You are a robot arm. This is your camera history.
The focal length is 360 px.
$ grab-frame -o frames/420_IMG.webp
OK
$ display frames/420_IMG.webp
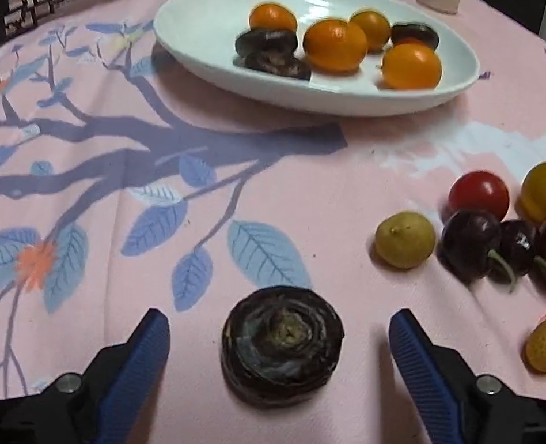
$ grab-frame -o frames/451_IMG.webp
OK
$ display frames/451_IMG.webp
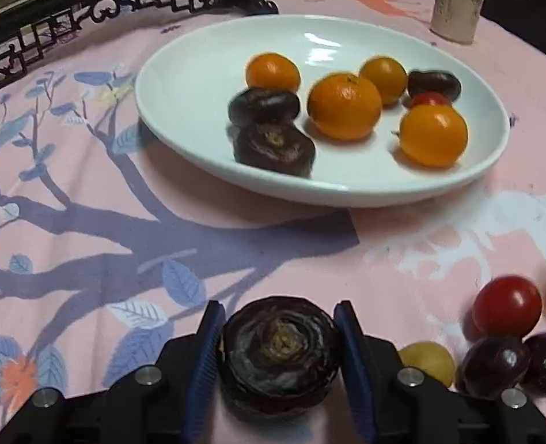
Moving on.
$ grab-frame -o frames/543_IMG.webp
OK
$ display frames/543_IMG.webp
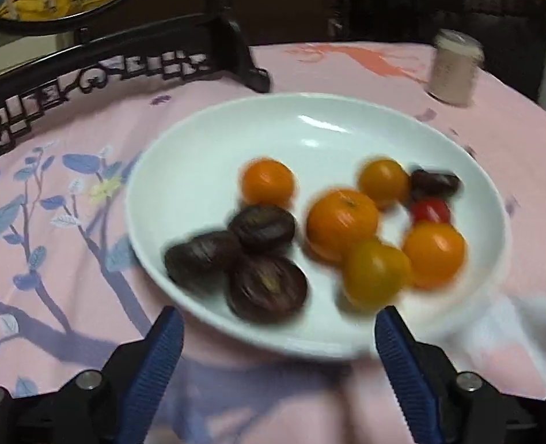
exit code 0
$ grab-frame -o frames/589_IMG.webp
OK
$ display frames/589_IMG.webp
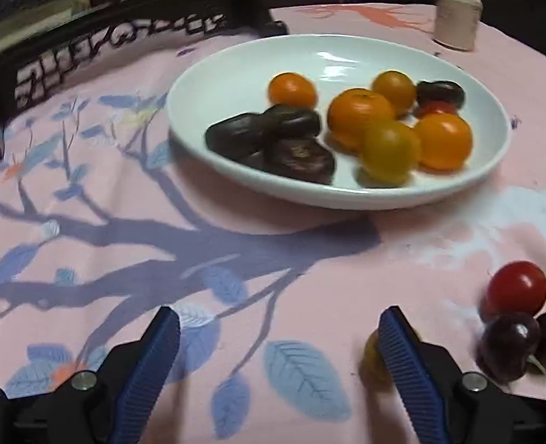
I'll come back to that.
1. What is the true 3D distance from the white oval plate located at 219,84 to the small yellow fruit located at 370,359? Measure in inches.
9.8 inches
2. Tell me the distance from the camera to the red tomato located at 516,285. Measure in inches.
I'd say 5.2 inches.
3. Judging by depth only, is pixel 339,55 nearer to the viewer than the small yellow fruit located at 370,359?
no
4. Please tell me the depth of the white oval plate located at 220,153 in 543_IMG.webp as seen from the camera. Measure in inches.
Close to 11.2 inches.
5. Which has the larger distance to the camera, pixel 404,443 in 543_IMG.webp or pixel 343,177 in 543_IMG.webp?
Pixel 343,177 in 543_IMG.webp sits farther back.
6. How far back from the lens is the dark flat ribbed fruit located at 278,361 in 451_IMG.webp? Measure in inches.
It's about 4.0 inches away.
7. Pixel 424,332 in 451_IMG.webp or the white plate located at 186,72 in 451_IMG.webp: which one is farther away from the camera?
The white plate located at 186,72 in 451_IMG.webp is more distant.
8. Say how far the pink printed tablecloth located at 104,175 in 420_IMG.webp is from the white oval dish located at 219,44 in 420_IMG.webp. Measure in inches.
5.9 inches or so.
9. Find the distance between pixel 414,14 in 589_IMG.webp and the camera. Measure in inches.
The camera is 20.8 inches from pixel 414,14 in 589_IMG.webp.
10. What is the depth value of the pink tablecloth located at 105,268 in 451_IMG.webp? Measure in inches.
6.1 inches, roughly.
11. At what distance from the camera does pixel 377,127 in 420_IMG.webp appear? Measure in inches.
I'd say 8.2 inches.
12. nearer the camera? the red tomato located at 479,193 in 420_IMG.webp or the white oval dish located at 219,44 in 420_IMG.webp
The red tomato, I think.
